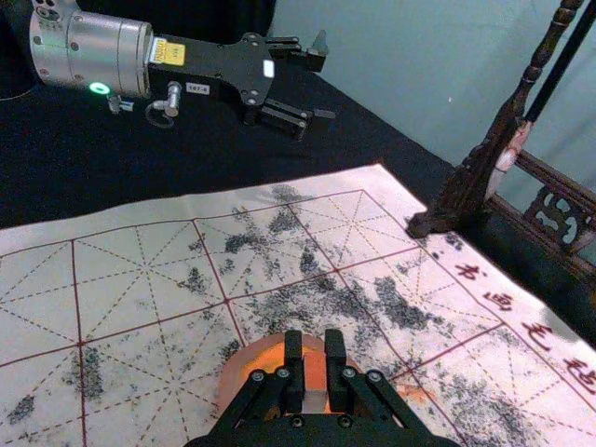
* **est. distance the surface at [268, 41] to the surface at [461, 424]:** 32.4 centimeters
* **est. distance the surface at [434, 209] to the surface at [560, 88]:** 18.4 centimeters
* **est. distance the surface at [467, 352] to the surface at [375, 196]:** 19.7 centimeters
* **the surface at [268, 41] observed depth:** 31.8 centimeters
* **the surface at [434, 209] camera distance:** 35.0 centimeters
